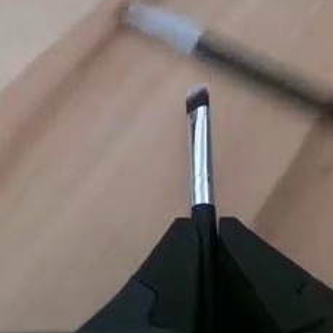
> Camera-to-point at (x=32, y=20) range in cm?
17.6 cm
> Guess how far the point at (x=204, y=96) is from the lens. (in cm)
14.9 cm
> The point at (x=136, y=60) and the point at (x=42, y=154): distance in cm?
4.6 cm
> Range to the point at (x=20, y=134) in cm?
14.8 cm
> Please give distance of the point at (x=20, y=134) from the point at (x=32, y=20). (in cm)
5.3 cm
> what is distance of the point at (x=243, y=60) to the camera
(in cm)
15.8 cm
> How far away from the viewer does the point at (x=196, y=48) sit in cm?
16.2 cm
